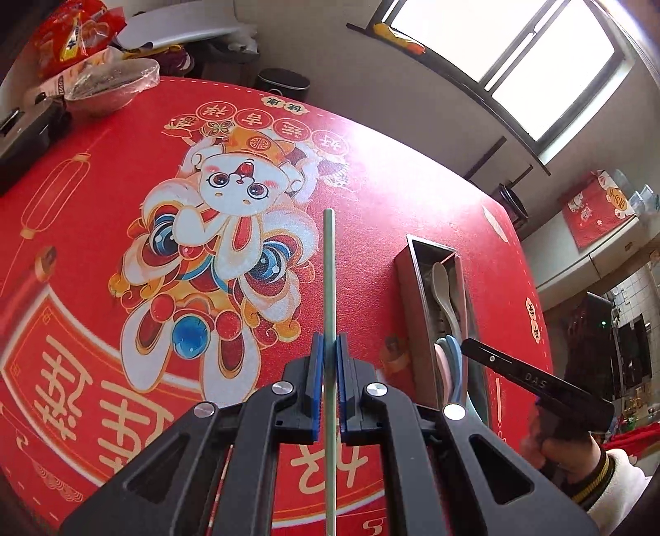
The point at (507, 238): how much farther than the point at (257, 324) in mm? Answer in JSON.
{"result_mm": 336}
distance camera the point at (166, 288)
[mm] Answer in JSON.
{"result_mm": 203}
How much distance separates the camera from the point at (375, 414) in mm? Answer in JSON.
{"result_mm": 73}
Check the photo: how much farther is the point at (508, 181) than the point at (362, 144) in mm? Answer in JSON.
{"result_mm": 847}
